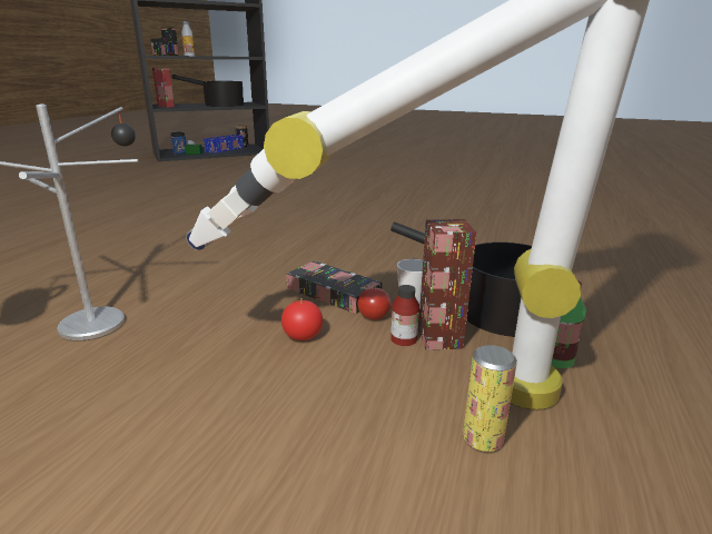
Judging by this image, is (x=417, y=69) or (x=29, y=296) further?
(x=29, y=296)

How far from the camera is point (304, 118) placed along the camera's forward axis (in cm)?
57.9

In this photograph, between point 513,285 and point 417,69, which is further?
point 513,285

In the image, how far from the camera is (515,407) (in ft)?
2.32

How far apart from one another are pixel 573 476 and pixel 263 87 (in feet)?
7.70

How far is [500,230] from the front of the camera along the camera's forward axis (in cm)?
145.1

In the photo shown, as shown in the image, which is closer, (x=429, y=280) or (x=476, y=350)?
(x=476, y=350)

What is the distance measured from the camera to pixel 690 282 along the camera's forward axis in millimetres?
1124

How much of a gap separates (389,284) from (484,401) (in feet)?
1.72

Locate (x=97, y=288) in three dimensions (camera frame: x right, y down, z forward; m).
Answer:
(-0.568, 0.048, 1.058)

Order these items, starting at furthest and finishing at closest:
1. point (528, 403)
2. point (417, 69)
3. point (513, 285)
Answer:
point (513, 285), point (528, 403), point (417, 69)

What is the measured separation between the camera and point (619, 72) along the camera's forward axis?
538mm

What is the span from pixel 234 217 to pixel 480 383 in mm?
379

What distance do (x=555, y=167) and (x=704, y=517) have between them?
434 mm

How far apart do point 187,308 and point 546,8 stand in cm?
80.1

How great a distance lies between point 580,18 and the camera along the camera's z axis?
0.53 m

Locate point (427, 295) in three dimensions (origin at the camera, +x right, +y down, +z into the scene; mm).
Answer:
(122, 48, 818)

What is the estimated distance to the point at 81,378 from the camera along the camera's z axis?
76.1cm

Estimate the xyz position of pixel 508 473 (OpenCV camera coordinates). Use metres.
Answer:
(0.189, 0.255, 0.595)

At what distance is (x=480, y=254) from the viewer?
3.346ft

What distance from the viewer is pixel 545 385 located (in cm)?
70.0

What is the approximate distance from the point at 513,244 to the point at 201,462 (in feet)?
2.40

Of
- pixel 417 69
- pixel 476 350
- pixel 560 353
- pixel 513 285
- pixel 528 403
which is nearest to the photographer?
pixel 417 69
